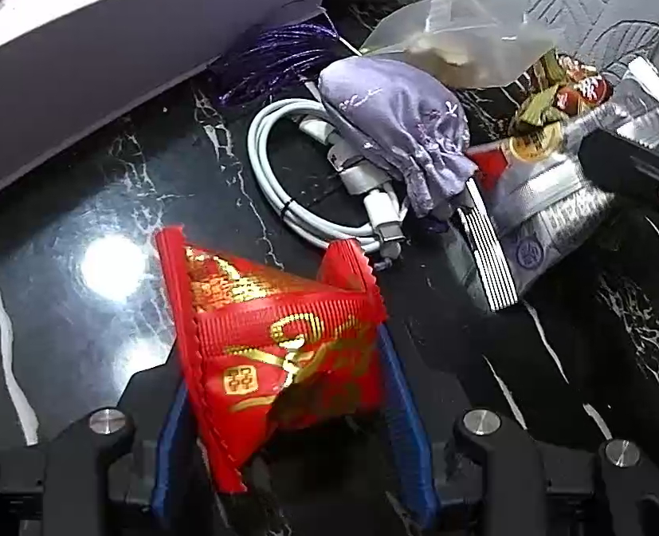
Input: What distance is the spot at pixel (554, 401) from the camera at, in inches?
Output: The camera is 6.6 inches from the spot at pixel (554, 401).
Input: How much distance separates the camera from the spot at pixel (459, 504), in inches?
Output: Estimated at 2.7 inches.
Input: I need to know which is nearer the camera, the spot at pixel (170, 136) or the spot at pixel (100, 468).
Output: Should be the spot at pixel (100, 468).
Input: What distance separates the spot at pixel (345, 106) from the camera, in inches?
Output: Depth: 6.7 inches.
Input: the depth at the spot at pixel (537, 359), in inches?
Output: That's 6.9 inches.
